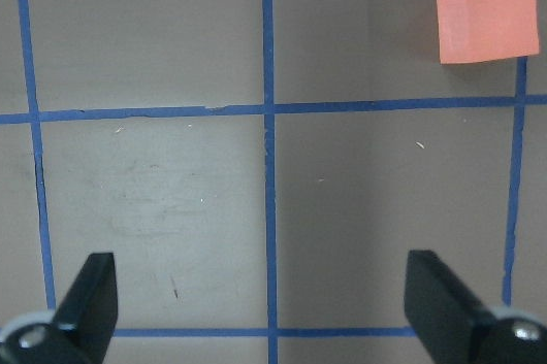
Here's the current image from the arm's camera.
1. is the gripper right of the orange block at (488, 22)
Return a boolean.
False
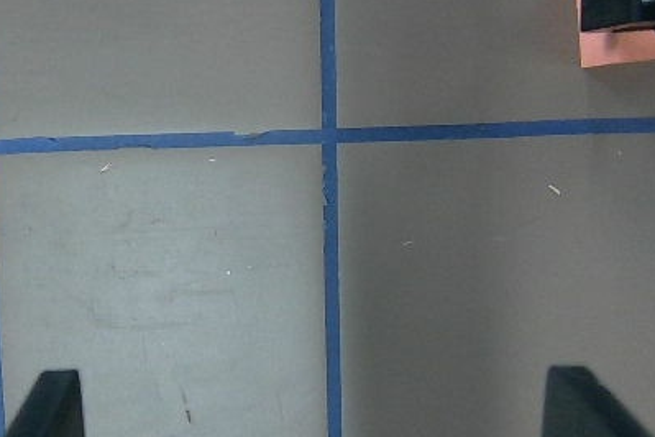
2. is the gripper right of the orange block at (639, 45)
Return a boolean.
False
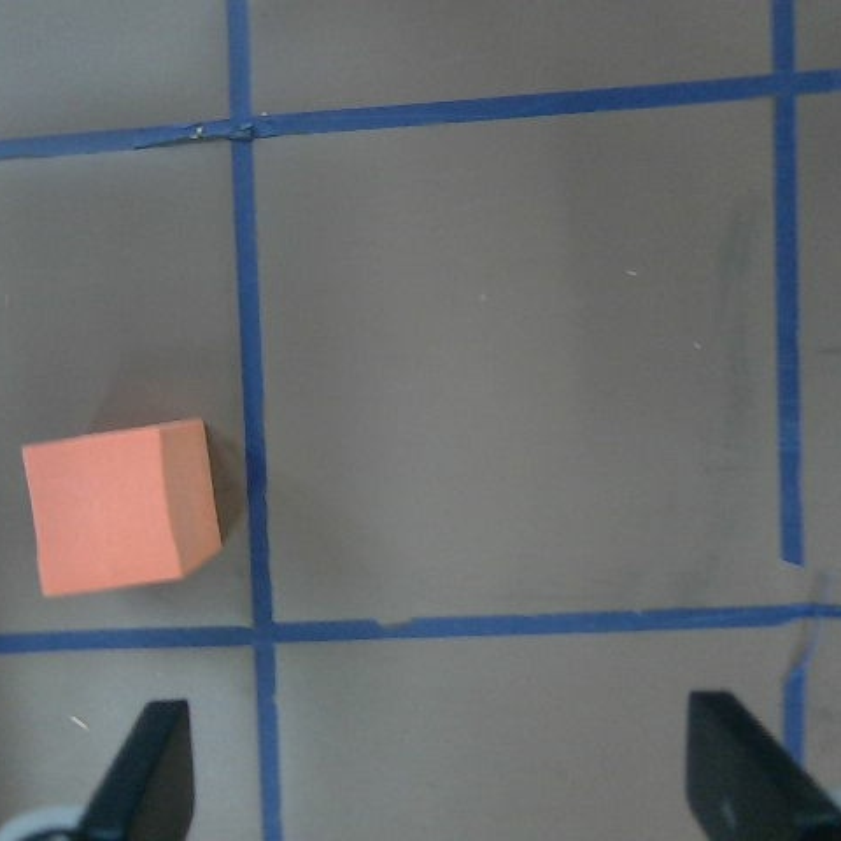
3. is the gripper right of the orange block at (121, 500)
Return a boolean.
True
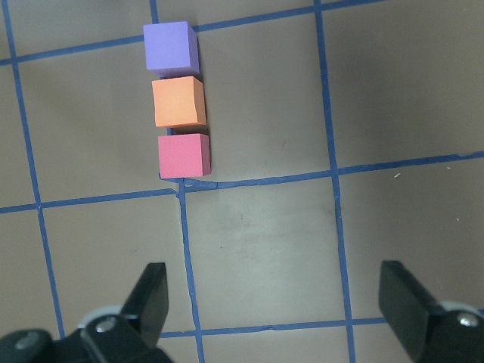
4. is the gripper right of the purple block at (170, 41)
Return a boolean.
True
